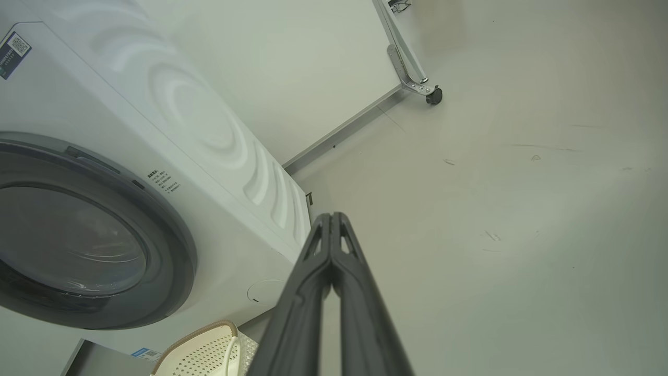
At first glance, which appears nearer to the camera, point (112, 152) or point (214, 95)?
point (112, 152)

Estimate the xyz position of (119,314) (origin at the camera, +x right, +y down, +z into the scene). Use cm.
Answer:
(-46.8, 27.8, 54.6)

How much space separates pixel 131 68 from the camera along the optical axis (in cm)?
43.9

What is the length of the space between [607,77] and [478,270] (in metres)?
0.61

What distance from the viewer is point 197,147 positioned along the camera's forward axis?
0.50 m

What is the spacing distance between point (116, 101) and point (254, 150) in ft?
1.26

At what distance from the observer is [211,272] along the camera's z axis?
1.830 feet

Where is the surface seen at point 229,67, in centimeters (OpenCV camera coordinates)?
(-36.3, -41.9, 89.1)

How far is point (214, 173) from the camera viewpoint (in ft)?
1.64

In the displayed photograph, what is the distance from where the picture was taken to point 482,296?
45.2 centimetres

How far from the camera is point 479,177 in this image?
627mm

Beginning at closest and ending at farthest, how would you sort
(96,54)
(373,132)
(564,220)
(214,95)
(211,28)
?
(96,54) → (564,220) → (214,95) → (211,28) → (373,132)

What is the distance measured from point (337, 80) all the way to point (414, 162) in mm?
460

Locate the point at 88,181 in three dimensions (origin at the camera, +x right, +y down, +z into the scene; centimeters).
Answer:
(-36.5, -0.9, 37.2)

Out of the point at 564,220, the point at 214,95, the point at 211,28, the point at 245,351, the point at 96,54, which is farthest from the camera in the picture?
the point at 211,28

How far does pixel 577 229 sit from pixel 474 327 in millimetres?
249

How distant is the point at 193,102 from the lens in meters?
0.57

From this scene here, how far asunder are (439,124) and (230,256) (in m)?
0.74

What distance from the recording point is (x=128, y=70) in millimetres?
428

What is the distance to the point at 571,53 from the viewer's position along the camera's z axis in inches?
29.02

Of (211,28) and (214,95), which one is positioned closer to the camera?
(214,95)

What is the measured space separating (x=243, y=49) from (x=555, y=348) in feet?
3.53
